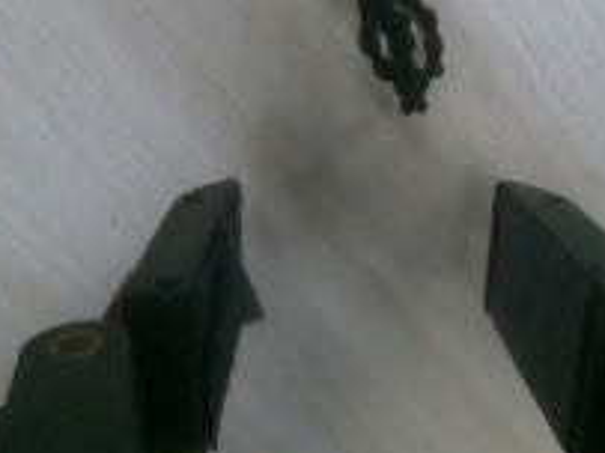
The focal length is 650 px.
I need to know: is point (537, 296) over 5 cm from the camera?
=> yes
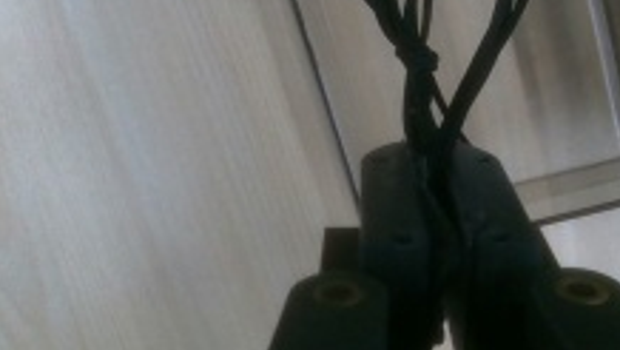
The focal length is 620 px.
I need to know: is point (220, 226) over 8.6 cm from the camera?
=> yes
